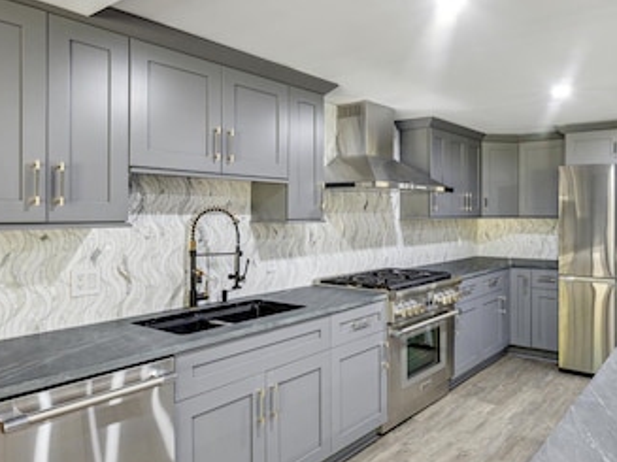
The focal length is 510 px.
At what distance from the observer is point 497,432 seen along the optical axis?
338 centimetres

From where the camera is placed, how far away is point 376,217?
14.5 ft

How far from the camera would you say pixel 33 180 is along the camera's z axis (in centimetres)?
207

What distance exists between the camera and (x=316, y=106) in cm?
328

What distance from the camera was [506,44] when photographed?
241 centimetres

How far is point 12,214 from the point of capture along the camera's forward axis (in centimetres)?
202

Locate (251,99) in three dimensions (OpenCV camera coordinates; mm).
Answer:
(-296, -737, 2864)

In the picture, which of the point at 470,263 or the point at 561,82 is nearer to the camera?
the point at 561,82

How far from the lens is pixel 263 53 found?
2739 mm

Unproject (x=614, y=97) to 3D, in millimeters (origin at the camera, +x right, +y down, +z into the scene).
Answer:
(2189, -958, 3378)

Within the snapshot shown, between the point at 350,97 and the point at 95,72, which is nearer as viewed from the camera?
the point at 95,72

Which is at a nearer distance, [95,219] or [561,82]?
[95,219]

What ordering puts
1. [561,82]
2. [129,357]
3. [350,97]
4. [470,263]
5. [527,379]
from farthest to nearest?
1. [470,263]
2. [527,379]
3. [350,97]
4. [561,82]
5. [129,357]

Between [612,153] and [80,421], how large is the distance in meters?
4.47

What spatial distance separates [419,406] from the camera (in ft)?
12.1

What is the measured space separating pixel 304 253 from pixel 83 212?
5.84 ft

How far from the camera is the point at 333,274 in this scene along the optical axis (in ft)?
13.0

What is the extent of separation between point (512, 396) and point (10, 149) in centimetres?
379

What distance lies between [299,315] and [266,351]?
0.26m

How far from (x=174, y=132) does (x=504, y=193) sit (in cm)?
383

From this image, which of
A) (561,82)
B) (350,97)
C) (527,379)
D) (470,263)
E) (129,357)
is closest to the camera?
(129,357)

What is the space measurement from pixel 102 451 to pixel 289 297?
5.16 ft

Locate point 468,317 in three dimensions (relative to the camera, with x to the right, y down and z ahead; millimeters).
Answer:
(1439, 766, 4380)
